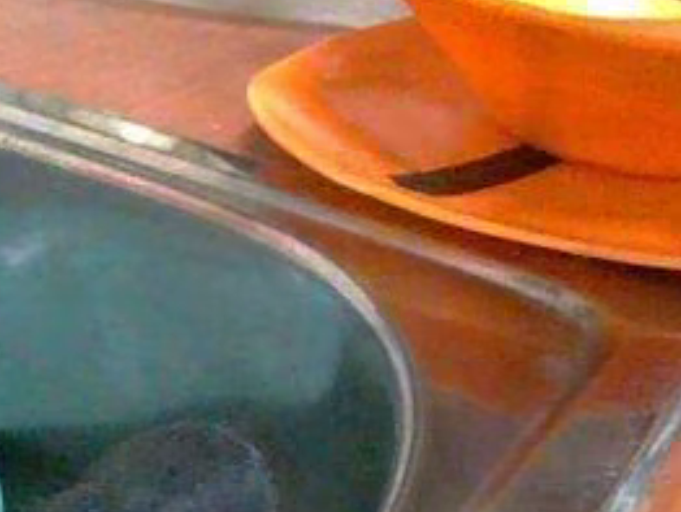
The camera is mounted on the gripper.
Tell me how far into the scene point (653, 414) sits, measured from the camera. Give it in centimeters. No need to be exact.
Roughly 21 cm.

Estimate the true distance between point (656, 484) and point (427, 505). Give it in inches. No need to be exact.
It's about 2 in.

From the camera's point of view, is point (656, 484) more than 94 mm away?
yes

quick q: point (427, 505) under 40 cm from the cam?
yes

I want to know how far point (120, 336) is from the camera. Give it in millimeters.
Depth: 337 mm.

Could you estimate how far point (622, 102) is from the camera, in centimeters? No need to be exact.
It's 28 cm away.

